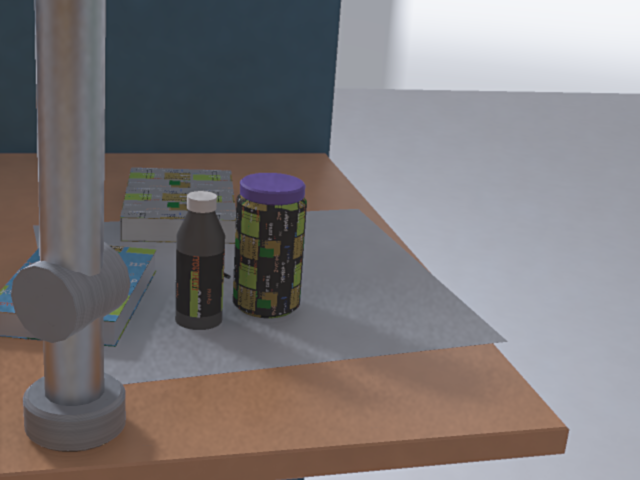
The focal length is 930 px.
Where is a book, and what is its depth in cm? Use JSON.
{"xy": [166, 202], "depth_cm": 124.6}
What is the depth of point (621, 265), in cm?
330.7
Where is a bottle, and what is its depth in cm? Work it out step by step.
Location: (200, 264)
Edge pixels: (199, 329), (201, 191)
Span in pixels = sqrt((201 - 199)^2 + (329 - 191)^2) = 138 px
Physical span ≈ 14.5 cm
Distance from the camera = focal length * physical span / span in pixels = 930 * 14.5 / 138 = 97.7 cm
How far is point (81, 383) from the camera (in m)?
0.755
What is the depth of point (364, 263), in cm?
118.2
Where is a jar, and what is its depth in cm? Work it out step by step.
Location: (269, 244)
Edge pixels: (266, 317), (272, 173)
Span in pixels = sqrt((272 - 266)^2 + (317 - 173)^2) = 144 px
Physical span ≈ 15.5 cm
Distance from the camera = focal length * physical span / span in pixels = 930 * 15.5 / 144 = 100.1 cm
